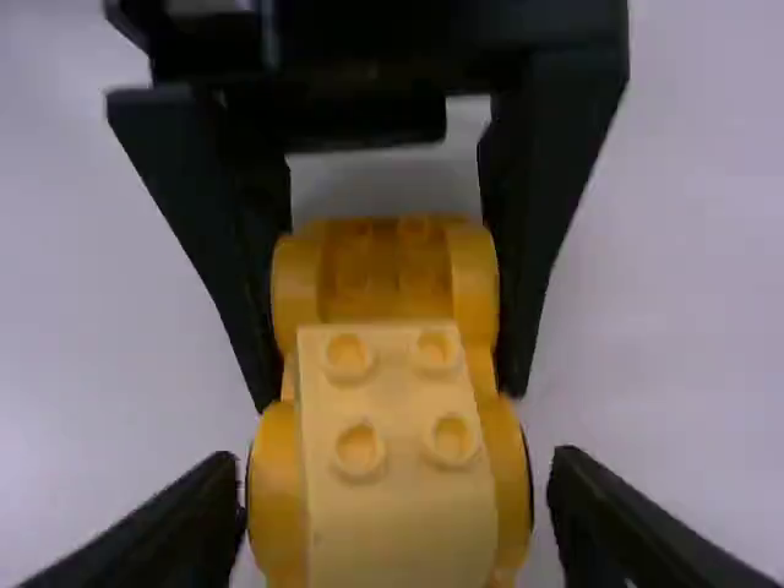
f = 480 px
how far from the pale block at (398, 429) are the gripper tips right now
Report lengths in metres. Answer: 0.016 metres
